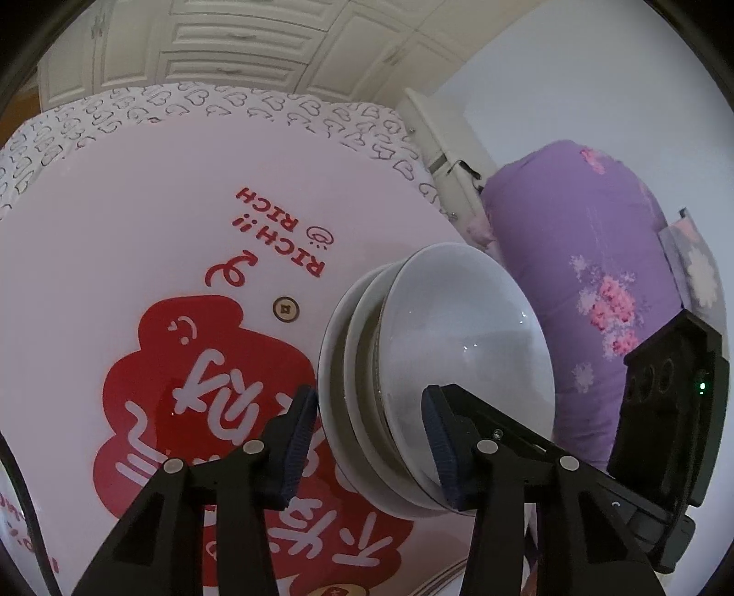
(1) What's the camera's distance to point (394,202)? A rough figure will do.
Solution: I'd say 0.26 m.
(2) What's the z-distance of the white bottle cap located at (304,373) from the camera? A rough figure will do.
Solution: I can't tell, because I don't see any white bottle cap.
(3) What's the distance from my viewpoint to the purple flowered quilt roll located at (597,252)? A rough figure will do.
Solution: Somewhere near 0.32 m.
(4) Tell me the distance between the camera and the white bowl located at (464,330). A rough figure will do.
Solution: 0.16 m, roughly.
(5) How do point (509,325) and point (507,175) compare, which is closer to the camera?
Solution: Looks like point (509,325).
